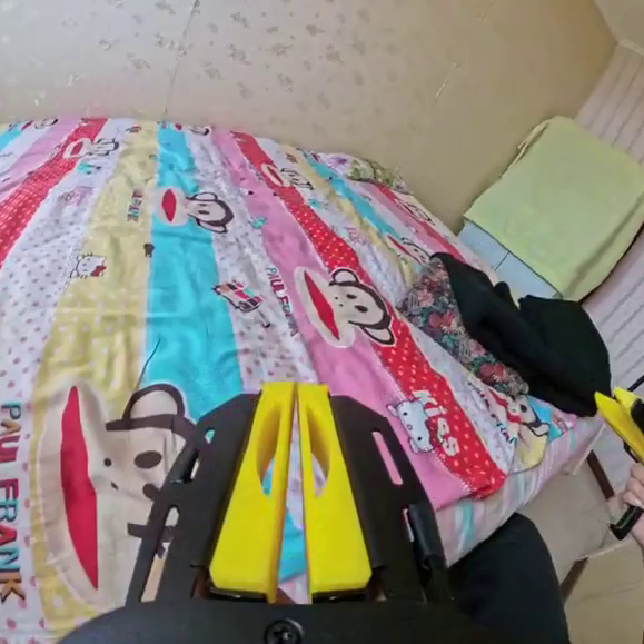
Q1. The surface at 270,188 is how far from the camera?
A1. 99.7 centimeters

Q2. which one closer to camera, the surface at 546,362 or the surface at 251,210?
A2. The surface at 546,362

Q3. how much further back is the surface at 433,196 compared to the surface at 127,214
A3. 157.9 centimeters

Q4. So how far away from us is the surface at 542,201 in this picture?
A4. 187.9 centimeters

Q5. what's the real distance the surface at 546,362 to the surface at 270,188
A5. 93.3 centimeters

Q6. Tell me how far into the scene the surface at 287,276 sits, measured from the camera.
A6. 61.2 centimeters

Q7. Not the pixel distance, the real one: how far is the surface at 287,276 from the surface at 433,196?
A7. 191.7 centimeters

